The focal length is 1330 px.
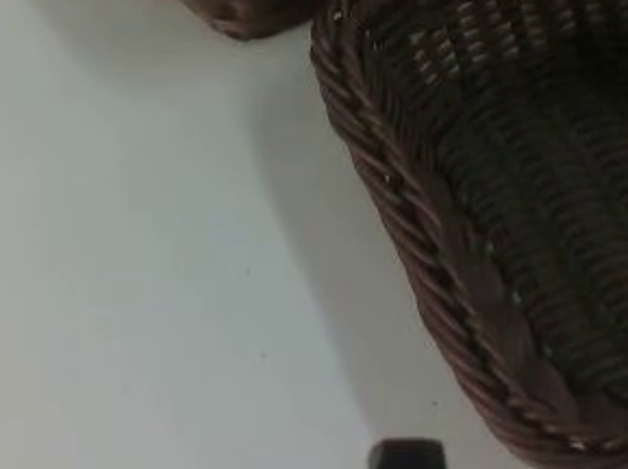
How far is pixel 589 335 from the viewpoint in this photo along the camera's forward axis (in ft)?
1.42

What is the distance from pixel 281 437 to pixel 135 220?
0.320 feet

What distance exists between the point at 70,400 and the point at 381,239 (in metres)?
0.12

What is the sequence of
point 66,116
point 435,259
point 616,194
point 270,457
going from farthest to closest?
point 66,116
point 616,194
point 270,457
point 435,259

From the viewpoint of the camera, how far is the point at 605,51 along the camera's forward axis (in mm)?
487

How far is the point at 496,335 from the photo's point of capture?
0.38 m

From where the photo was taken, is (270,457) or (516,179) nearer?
(270,457)

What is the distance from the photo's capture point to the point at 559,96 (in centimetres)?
47.8

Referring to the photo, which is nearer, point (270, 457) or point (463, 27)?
point (270, 457)

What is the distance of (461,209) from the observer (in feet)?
1.49

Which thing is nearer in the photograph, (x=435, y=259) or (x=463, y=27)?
(x=435, y=259)

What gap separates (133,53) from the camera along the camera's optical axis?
512mm

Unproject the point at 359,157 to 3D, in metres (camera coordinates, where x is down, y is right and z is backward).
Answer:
(-0.024, 0.014, -0.412)

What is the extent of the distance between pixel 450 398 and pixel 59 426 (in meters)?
0.13

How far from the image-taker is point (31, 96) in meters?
0.50

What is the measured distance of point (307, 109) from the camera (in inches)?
19.57

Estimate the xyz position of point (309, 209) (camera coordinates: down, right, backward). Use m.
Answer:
(-0.009, -0.002, -0.475)

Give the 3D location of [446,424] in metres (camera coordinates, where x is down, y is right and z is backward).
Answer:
(0.061, 0.043, -0.433)

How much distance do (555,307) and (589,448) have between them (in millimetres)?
82

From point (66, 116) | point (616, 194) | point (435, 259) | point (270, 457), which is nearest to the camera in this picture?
point (435, 259)

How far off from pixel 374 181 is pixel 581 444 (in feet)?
0.33

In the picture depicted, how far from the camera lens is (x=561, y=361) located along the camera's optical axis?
42.6 cm

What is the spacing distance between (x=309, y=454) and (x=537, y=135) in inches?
5.47
